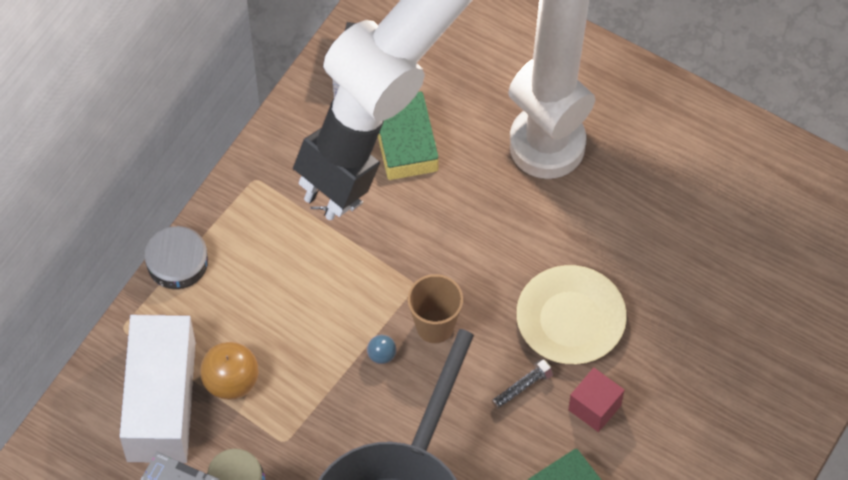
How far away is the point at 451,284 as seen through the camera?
3133mm

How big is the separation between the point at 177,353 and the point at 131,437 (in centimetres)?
13.1

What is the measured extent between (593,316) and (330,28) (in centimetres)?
59.7

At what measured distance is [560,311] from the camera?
319.6cm

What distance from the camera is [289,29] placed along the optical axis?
453.5cm

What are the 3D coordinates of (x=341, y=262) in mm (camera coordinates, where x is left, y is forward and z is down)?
(114, 3236, 31)

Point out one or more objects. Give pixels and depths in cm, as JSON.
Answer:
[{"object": "plate", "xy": [571, 314], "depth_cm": 319.4}, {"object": "cube", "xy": [596, 399], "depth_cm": 308.3}]

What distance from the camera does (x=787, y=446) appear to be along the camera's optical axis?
10.194ft

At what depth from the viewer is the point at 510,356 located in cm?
316.9

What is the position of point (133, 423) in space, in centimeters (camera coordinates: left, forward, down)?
(37.7, 303.2, 23.8)

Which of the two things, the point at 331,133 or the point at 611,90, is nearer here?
the point at 331,133

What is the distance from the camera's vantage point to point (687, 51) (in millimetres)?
4511

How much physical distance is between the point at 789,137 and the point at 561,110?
38.2cm

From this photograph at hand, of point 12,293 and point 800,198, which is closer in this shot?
point 800,198

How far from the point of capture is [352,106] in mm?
2758

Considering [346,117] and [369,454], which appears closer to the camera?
[346,117]

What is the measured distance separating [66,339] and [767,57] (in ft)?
4.803

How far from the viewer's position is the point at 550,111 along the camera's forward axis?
315.8 centimetres
